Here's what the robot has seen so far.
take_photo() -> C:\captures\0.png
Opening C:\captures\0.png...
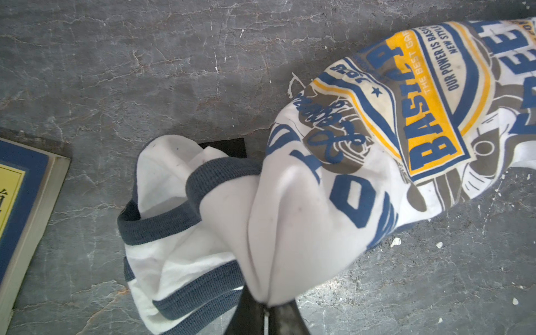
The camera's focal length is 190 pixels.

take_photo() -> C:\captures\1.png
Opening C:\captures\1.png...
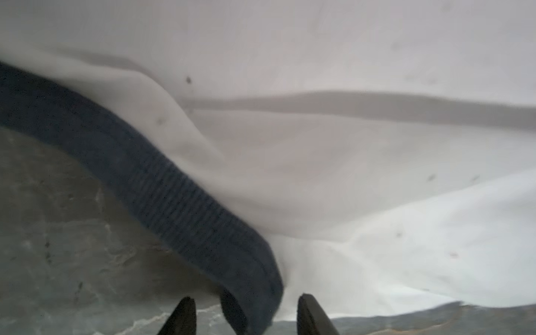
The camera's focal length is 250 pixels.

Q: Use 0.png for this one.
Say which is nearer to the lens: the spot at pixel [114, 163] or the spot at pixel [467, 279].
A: the spot at pixel [114, 163]
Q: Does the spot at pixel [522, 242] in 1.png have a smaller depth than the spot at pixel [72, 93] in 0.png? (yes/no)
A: yes
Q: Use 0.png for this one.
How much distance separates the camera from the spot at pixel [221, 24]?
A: about 7.3 inches
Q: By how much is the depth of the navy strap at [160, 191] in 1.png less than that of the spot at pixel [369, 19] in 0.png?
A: 4.8 inches
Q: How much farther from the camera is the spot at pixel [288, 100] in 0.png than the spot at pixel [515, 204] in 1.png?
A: 2.7 inches
